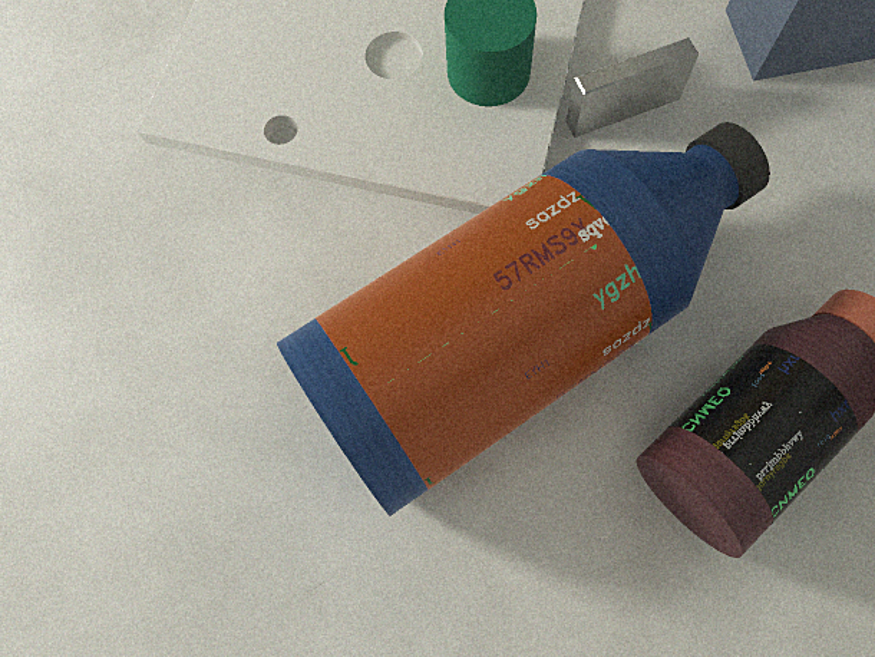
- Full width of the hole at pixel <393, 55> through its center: 26 mm
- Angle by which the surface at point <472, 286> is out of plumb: 84 deg
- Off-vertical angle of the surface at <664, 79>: 0 deg
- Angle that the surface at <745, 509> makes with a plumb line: 61 deg
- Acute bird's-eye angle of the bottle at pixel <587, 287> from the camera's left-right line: 34 deg
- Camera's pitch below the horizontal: 72 deg
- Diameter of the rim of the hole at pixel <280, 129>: 15 mm
